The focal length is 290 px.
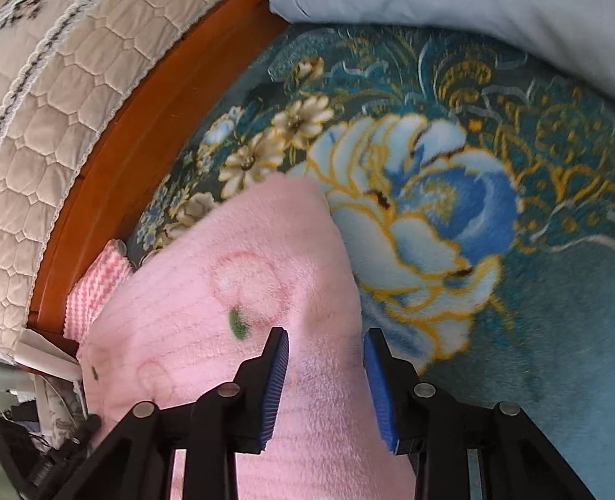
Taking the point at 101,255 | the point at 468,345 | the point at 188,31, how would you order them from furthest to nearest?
the point at 101,255 > the point at 188,31 > the point at 468,345

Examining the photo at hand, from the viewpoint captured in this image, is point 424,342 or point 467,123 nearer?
point 424,342

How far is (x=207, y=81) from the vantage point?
1.312 ft

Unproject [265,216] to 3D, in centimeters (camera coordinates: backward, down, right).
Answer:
(-16.3, -1.9, -2.4)

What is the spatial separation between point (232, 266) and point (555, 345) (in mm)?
194

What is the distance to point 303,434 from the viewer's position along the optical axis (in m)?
0.112

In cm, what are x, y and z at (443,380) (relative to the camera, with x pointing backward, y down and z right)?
(-14.5, 7.7, 8.0)

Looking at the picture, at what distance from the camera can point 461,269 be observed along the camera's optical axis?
0.162m

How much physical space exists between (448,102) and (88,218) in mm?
506

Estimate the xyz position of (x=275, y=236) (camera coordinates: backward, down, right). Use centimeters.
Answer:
(-15.6, -0.7, -1.7)

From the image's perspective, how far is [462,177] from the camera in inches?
7.06

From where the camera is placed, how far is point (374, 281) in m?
0.191

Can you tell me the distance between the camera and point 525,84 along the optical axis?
167 mm

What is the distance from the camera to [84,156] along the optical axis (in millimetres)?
315

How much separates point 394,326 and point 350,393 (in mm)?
70

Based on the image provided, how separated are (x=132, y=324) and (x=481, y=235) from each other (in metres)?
0.258

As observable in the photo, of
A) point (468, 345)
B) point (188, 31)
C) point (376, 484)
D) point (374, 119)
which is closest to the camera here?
point (376, 484)

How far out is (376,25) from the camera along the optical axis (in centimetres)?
28.2

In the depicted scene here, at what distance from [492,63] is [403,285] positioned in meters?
0.229

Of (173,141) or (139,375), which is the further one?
(173,141)

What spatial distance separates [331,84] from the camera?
0.280 m

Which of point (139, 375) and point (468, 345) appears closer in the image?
point (468, 345)

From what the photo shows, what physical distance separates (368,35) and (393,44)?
0.160ft
